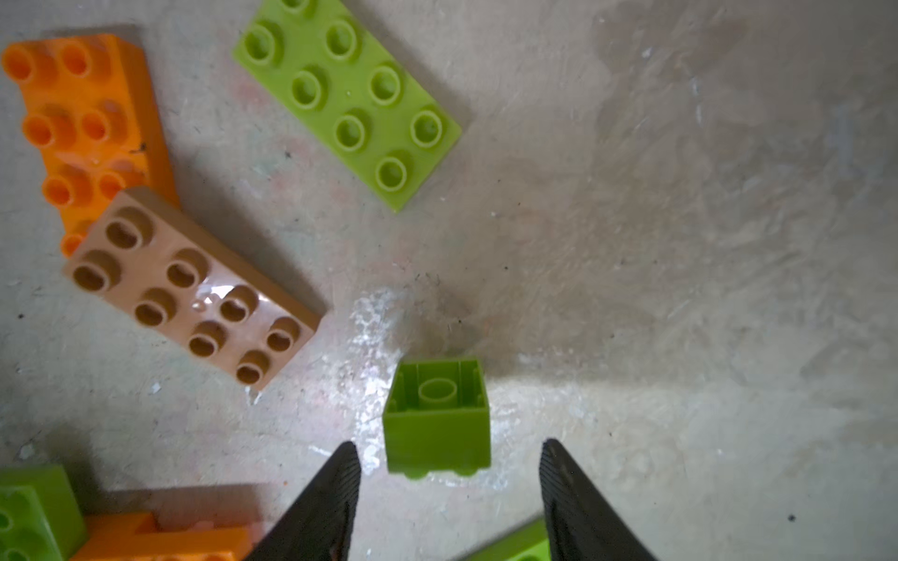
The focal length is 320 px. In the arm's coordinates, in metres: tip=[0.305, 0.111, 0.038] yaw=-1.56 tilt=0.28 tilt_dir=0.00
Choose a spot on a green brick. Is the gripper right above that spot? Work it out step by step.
Green brick: pixel (310, 53)
Spot straight below the gripper: (448, 459)
Gap right in the image ~ -0.041 m
Gap up in the image ~ 0.109 m
Image right, in the arm's axes = (cos(yaw), sin(yaw)) = (cos(-1.56), sin(-1.56)) = (0.011, -1.000)
Image up, in the arm's axes = (-sin(yaw), cos(yaw)) = (1.000, 0.011)
Move = gap right * image right + gap up * image up = -0.041 * (0.011, -1.000) + 0.109 * (1.000, 0.011) = (0.109, 0.042) m
New position = tip + move = (0.305, 0.111) + (0.109, 0.042) = (0.414, 0.153) m
Distance to move = sqrt(0.109**2 + 0.042**2) = 0.117 m
Lined up (within 0.02 m)? 0.117 >= 0.02, so no
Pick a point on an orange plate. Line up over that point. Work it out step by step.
Orange plate: pixel (91, 125)
Spot straight below the gripper: (448, 459)
Gap right in the image ~ -0.105 m
Gap up in the image ~ 0.090 m
Image right, in the arm's axes = (cos(yaw), sin(yaw)) = (cos(-1.56), sin(-1.56)) = (0.011, -1.000)
Image up, in the arm's axes = (-sin(yaw), cos(yaw)) = (1.000, 0.011)
Move = gap right * image right + gap up * image up = -0.105 * (0.011, -1.000) + 0.090 * (1.000, 0.011) = (0.089, 0.106) m
New position = tip + move = (0.305, 0.111) + (0.089, 0.106) = (0.394, 0.217) m
Distance to move = sqrt(0.089**2 + 0.106**2) = 0.138 m
Lined up to begin with (within 0.02 m)? 0.138 >= 0.02, so no
